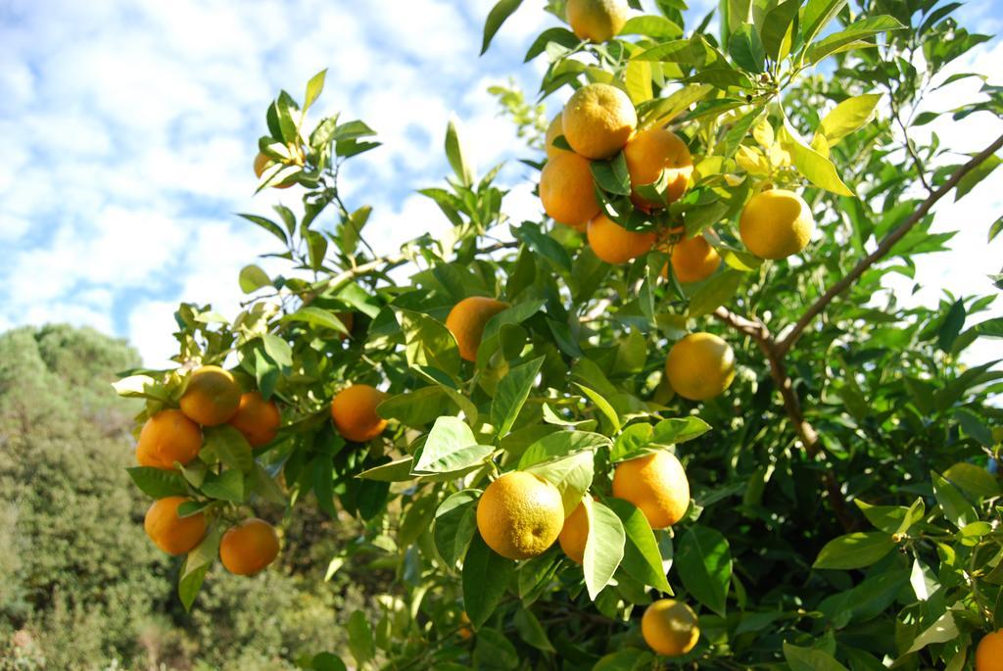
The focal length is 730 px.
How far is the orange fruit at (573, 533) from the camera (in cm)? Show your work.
Endpoints: (581, 502), (569, 559)
Real size ≈ 4.5 cm
Size in the image = sqrt((581 - 569)^2 + (559 - 502)^2) = 58 px
Distance = focal length * real size / size in the image = 730 * 4.5 / 58 = 56.6 cm
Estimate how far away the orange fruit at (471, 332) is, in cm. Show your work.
Endpoints: (495, 299), (461, 358)
Real size ≈ 7.2 cm
Size in the image = sqrt((495 - 461)^2 + (358 - 299)^2) = 68 px
Distance = focal length * real size / size in the image = 730 * 7.2 / 68 = 77.3 cm
